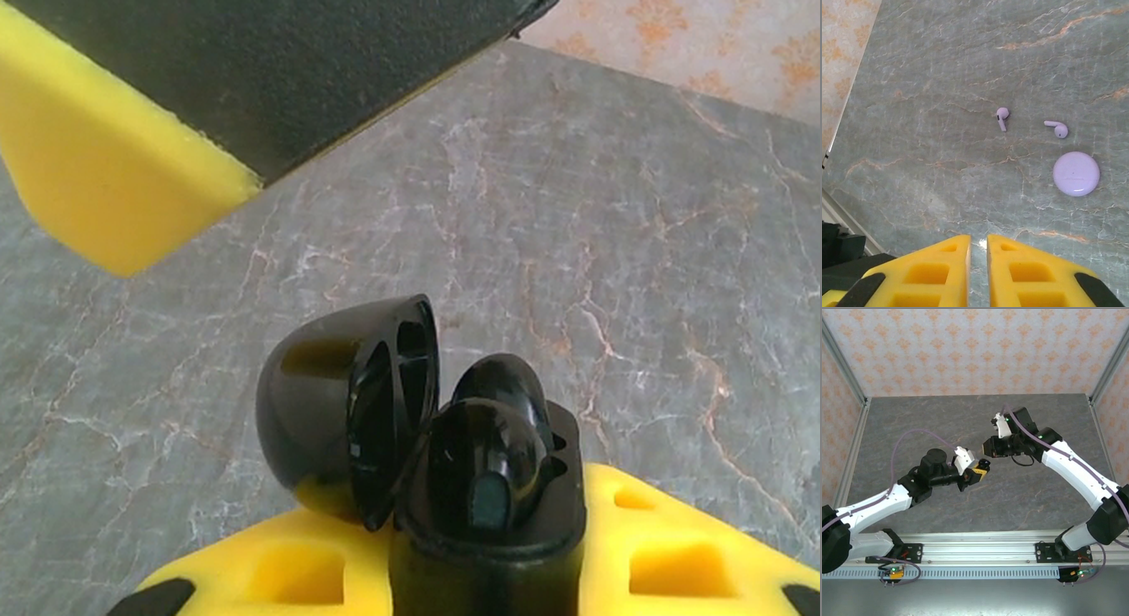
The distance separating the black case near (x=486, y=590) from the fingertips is 33 mm.
